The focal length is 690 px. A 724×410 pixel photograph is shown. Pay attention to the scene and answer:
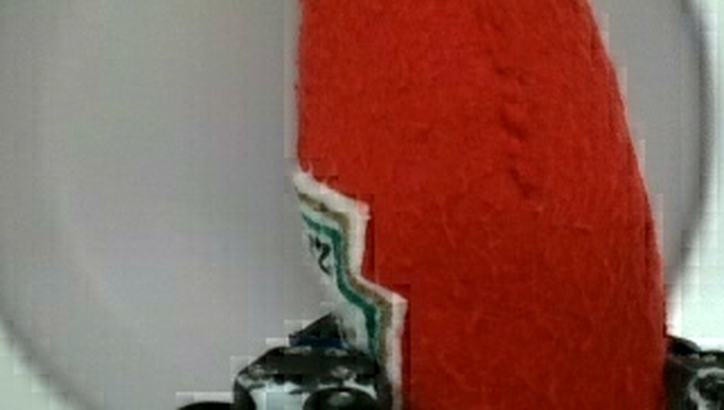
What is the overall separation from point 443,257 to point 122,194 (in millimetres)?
118

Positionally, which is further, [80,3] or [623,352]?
[80,3]

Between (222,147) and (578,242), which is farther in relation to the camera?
(222,147)

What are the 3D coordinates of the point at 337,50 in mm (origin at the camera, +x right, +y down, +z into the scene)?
(-5, -31, 139)

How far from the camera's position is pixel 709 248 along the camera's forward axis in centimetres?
22.5

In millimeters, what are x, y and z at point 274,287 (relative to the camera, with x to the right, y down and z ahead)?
(-27, 26, 215)

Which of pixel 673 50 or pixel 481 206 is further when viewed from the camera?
pixel 673 50

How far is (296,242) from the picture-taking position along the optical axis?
21.5 centimetres

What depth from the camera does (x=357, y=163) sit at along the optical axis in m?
0.136

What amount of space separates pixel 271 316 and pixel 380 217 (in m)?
0.091

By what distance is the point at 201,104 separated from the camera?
21.2 cm

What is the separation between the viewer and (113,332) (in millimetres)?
209

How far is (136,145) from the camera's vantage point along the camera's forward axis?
211 millimetres

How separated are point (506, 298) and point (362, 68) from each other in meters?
0.052

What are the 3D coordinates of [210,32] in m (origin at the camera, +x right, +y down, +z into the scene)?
(-0.046, -0.052, 0.211)

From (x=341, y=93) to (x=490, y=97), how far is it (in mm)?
29

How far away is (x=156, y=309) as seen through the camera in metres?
0.212

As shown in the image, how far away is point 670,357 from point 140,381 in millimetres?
147

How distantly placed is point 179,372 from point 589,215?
135mm

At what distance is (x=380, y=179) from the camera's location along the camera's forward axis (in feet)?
0.444

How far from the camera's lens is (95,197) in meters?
0.209
